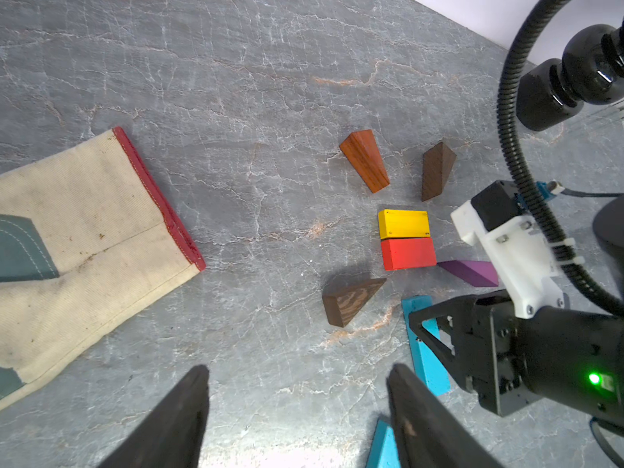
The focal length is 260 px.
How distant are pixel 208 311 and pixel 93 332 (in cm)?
7.8

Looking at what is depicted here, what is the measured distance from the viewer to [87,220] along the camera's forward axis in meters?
0.187

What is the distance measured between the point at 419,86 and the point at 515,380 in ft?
1.119

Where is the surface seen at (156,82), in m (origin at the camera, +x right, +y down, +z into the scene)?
(-0.146, -0.133, 0.234)

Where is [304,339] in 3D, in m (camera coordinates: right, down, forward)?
(-0.008, 0.091, 0.245)

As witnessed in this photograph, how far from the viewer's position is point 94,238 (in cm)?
18.6

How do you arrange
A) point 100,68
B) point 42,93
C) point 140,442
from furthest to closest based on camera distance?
point 100,68 → point 42,93 → point 140,442

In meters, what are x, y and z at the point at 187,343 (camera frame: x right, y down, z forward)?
(-0.101, 0.083, 0.207)

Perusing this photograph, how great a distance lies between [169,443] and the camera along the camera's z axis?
65 millimetres

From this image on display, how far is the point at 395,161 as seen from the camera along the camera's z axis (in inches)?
13.00

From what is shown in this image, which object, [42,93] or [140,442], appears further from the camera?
[42,93]

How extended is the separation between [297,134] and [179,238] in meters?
0.159

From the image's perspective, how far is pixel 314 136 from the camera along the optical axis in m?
0.291

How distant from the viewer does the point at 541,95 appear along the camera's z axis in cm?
41.7

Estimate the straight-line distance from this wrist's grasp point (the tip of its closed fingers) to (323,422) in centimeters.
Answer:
18.0

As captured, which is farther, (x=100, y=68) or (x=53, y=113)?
(x=100, y=68)

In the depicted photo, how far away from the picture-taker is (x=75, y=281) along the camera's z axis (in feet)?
0.567

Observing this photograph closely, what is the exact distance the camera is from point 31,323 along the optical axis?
15.8cm

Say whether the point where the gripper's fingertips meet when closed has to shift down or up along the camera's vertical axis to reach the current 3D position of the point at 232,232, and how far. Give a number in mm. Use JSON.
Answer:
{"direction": "up", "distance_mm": 51}

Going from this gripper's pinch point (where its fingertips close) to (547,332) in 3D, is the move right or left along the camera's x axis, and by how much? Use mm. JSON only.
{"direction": "right", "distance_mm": 148}

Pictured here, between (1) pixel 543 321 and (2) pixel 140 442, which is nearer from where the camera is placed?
(2) pixel 140 442

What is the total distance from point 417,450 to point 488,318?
0.135m

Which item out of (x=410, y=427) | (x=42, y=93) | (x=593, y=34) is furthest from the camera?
(x=593, y=34)

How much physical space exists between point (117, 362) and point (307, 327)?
153 mm

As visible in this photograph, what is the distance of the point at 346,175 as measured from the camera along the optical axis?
29.8cm

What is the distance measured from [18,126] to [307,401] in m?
0.316

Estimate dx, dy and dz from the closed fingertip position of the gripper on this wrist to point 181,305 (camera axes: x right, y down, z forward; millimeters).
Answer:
(-101, 6, 115)
